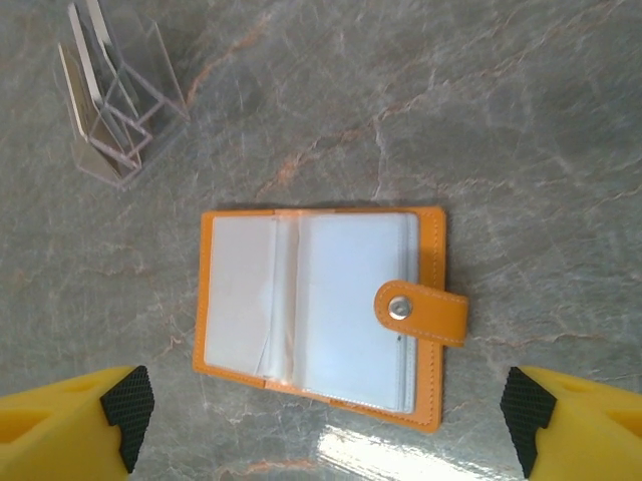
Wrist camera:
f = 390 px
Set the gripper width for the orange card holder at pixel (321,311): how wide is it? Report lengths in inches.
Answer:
4.1 in
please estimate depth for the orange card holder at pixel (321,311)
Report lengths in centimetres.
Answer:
20.7 cm
